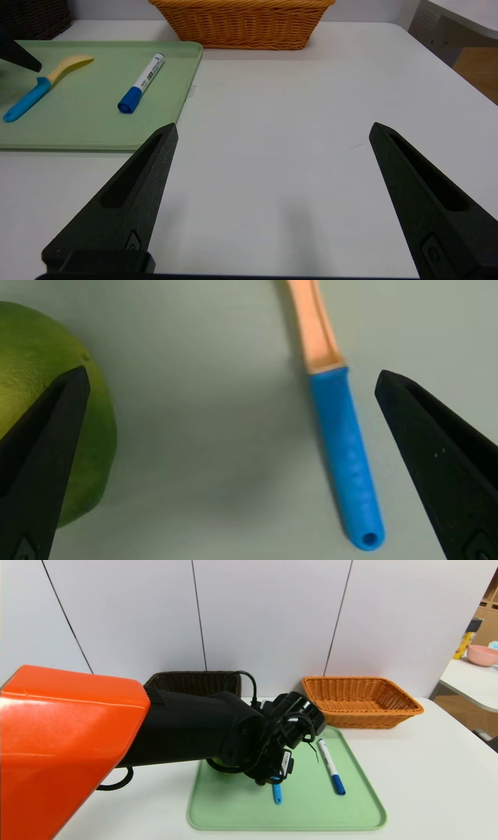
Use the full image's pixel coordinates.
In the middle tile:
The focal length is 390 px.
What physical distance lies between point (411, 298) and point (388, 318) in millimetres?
12

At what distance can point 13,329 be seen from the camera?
0.387 feet

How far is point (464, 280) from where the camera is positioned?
16.3 centimetres

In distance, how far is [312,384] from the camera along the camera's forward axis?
158 mm

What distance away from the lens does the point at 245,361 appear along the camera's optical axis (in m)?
0.167

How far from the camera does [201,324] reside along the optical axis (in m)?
0.166

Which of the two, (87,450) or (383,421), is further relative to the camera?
(383,421)

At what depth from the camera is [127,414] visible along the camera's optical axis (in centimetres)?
17.0

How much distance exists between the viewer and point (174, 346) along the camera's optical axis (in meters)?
0.167

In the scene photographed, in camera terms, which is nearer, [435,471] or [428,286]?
[435,471]

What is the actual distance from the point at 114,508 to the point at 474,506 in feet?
0.463

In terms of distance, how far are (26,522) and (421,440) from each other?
0.093m

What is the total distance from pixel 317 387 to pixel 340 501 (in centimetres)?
4.9

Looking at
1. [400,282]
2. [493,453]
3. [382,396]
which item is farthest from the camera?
[400,282]

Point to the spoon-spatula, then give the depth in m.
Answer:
[331, 414], 0.159 m

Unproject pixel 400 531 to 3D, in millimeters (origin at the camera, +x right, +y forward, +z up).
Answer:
(63, 175, -47)

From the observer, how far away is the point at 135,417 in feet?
0.558

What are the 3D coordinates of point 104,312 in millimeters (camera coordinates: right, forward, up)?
(-65, 165, 48)
